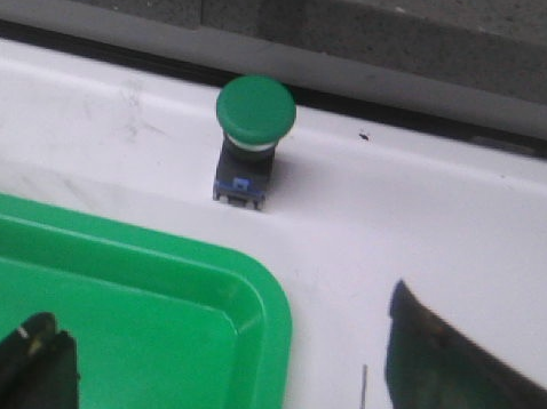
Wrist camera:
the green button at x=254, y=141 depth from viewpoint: 0.26 meters
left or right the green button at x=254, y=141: Right
